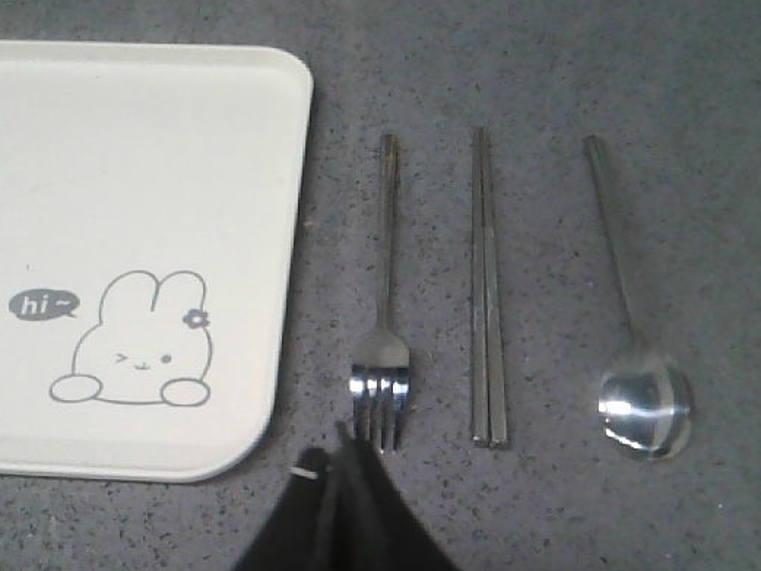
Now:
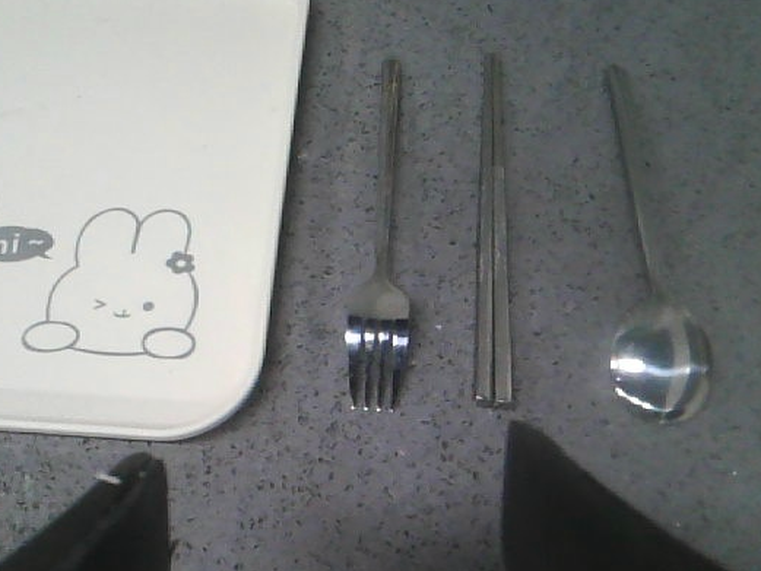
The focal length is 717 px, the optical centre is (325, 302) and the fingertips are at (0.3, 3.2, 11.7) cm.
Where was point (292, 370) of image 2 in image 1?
[301, 415]
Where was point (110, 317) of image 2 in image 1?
[131, 369]
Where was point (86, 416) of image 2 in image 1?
[109, 461]
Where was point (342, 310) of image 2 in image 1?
[346, 359]
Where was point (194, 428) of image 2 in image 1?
[209, 470]
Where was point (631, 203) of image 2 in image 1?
[613, 259]
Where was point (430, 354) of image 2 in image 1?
[429, 399]
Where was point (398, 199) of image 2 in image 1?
[396, 258]
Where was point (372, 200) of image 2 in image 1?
[373, 260]
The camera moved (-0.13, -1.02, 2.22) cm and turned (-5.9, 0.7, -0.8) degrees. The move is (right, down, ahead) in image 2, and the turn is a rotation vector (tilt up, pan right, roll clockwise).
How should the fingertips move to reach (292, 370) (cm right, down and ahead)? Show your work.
Same point in image 1: (301, 415)
Lens distortion: small
Without the rotation = (301, 415) rotated by (5.9, -0.7, 0.8) degrees = (291, 340)
Parallax in y = 340 - 370 = -30 px
Pixels from centre = 340 - 302 = 38 px
Depth = (focal length * move down - pixels from centre * move ahead) / parallax = (717 * (-1.02) - 38 * 2.22) / (-30) = (-731.34 - 84.36) / (-30) = -815.7 / (-30) = 27.2 cm
Right of the camera = (x - centre x) * depth / focal length = (292 - 325) * 27.2 / 717 = -1.3 cm
Down from the camera = (y - centre y) * depth / focal length = (370 - 302) * 27.2 / 717 = 2.6 cm
From the fingertips = (right, down, depth) - fingertips = (-1.3, 2.6, 27.2) - (0.3, 3.2, 11.7) = (-1.6, -0.6, 15.5) cm
Between the fingers? no
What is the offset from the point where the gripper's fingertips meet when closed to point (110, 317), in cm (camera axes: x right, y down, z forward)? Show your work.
Same point in image 1: (131, 369)
Lens distortion: small
Without the rotation = (131, 369) rotated by (5.9, -0.7, 0.8) degrees = (122, 292)
Parallax in y = 292 - 317 = -25 px
Pixels from centre = 292 - 302 = -10 px
Depth = (focal length * move down - pixels from centre * move ahead) / parallax = (717 * (-1.02) - (-10) * 2.22) / (-25) = (-731.34 - (-22.2)) / (-25) = -709.14 / (-25) = 28.4 cm
Right of the camera = (x - centre x) * depth / focal length = (110 - 325) * 28.4 / 717 = -8.5 cm
Down from the camera = (y - centre y) * depth / focal length = (317 - 302) * 28.4 / 717 = 0.6 cm
From the fingertips = (right, down, depth) - fingertips = (-8.5, 0.6, 28.4) - (0.3, 3.2, 11.7) = (-8.8, -2.6, 16.7) cm
Between the fingers? no
